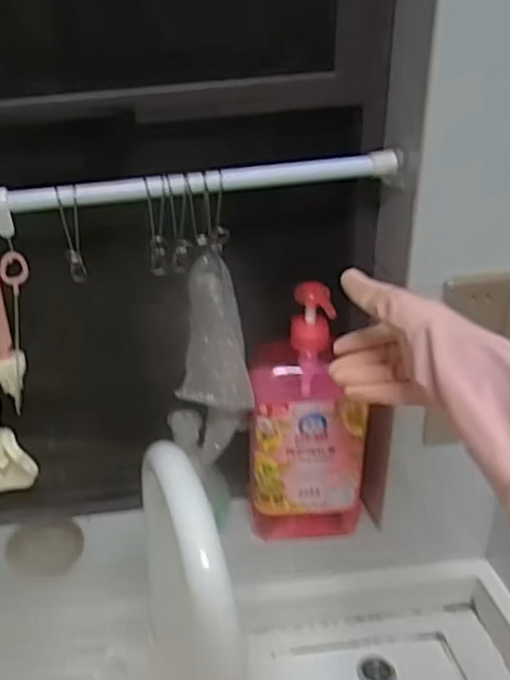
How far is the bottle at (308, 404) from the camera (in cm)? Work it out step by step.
Edge pixels: (308, 280), (308, 538)
Actual span ≈ 26.5 cm
Apparent span = 538 - 280 = 258 px
Focal length ≈ 690 px
Distance from the camera = focal length * actual span / apparent span = 690 * 26.5 / 258 = 70.9 cm
